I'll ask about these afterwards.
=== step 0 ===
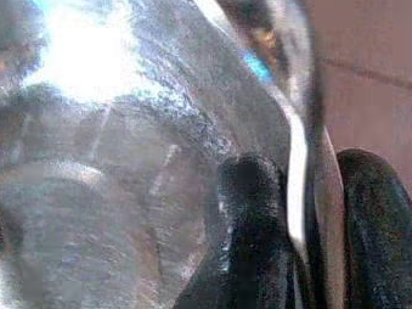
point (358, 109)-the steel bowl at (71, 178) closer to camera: The steel bowl at (71, 178)
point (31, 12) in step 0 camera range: 15.9cm
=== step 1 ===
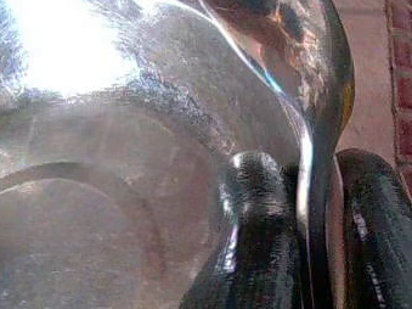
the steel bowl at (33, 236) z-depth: 15.9cm
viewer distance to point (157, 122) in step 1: 16.0cm
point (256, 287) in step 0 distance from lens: 6.2cm
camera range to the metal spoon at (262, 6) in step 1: 10.3cm
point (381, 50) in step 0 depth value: 21.6cm
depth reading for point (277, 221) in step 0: 7.1cm
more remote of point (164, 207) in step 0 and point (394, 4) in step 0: Point (394, 4) in step 0
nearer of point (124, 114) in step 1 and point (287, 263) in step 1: Point (287, 263) in step 1
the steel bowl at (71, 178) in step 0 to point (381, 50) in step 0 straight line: 14.3cm
